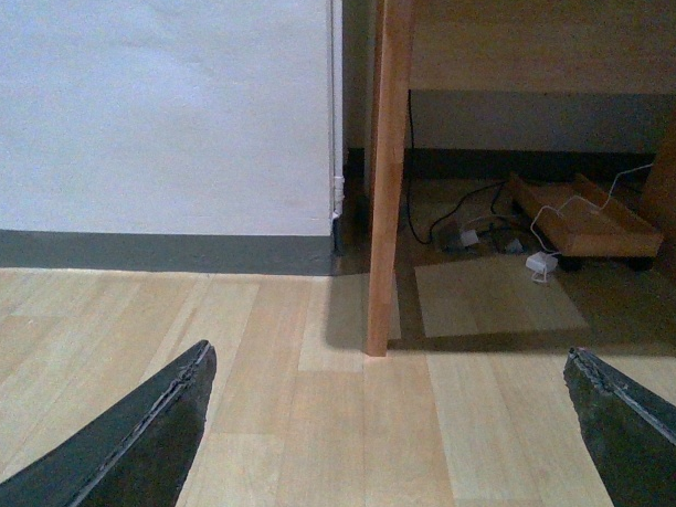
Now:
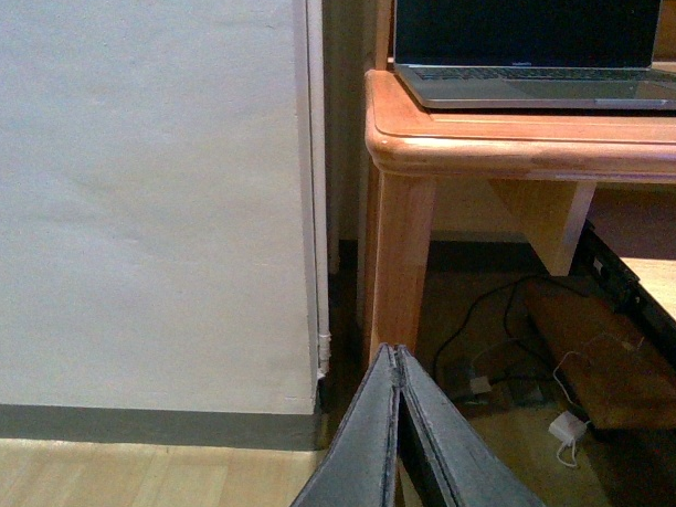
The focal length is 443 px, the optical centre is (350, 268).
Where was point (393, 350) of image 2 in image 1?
on the gripper
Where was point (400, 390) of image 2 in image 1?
on the gripper
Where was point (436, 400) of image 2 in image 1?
on the gripper
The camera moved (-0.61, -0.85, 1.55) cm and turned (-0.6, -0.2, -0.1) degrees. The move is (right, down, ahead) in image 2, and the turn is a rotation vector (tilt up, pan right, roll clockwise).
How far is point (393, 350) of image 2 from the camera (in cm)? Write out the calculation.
Same point in image 1: it moves with the camera, so can't triangulate
Depth ≈ 9.6 cm
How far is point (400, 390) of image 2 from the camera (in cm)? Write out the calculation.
Same point in image 1: it moves with the camera, so can't triangulate
Depth ≈ 8.2 cm
